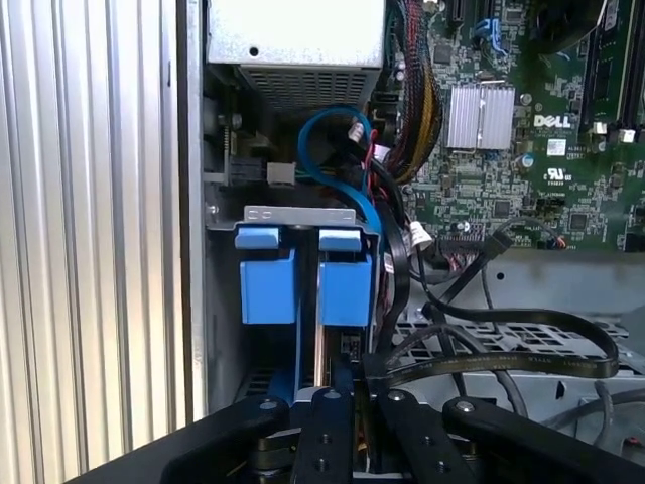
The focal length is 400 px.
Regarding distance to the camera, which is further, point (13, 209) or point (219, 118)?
point (13, 209)

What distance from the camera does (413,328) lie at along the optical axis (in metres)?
0.287

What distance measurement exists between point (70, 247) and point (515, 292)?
35.5cm

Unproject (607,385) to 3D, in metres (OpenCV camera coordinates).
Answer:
(0.153, 0.075, 0.213)

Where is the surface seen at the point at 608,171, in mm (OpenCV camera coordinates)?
(207, -54, 286)

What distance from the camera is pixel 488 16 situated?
0.869 ft

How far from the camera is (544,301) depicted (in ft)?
1.032

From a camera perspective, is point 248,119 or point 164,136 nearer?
point 248,119

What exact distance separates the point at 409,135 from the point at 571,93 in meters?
0.147

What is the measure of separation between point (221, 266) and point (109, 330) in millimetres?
207

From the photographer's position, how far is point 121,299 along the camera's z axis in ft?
1.052

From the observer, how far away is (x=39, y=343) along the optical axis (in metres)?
0.324

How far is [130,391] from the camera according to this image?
1.085ft

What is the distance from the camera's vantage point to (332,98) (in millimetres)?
184

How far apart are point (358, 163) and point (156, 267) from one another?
19.0 centimetres

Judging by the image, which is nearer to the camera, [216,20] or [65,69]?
[216,20]

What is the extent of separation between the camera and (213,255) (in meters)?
0.160

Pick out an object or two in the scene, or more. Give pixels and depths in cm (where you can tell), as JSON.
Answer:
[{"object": "blue cable", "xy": [303, 147]}, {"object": "disk", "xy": [346, 288], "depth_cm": 16.0}, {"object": "perforated cage", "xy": [563, 338], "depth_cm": 28.7}]
